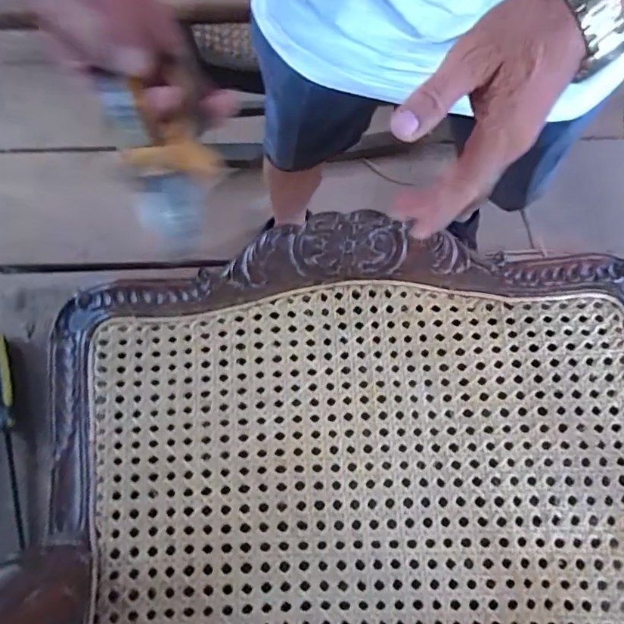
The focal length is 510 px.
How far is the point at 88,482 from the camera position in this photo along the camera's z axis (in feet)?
1.362

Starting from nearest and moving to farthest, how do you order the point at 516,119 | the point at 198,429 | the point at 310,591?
the point at 516,119 < the point at 310,591 < the point at 198,429

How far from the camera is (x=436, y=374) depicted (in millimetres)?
426

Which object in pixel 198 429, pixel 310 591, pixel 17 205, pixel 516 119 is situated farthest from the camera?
pixel 17 205

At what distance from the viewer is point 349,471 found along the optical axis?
409 mm

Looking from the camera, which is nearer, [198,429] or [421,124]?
[421,124]

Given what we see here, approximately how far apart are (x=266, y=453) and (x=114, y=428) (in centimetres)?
12.8

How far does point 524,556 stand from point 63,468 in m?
0.369

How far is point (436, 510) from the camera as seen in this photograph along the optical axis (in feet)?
1.303

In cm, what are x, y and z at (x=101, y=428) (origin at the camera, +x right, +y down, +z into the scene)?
(-17.4, 9.7, 42.7)

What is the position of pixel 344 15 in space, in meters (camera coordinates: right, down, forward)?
(0.032, -0.288, 0.497)

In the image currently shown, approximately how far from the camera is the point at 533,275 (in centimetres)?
44.7

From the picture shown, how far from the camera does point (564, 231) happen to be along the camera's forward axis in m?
1.198

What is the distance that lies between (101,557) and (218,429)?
128 millimetres

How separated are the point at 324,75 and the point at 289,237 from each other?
225 millimetres

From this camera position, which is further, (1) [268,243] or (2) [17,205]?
(2) [17,205]

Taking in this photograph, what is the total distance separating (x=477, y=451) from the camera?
0.408 meters

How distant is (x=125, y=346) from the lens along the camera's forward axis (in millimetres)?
446

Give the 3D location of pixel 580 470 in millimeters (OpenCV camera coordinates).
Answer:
(212, 125, 400)

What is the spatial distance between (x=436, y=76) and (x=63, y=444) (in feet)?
1.292

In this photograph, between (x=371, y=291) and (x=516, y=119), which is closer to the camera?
(x=516, y=119)

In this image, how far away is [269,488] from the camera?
16.07 inches

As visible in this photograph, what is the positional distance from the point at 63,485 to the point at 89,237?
0.947m
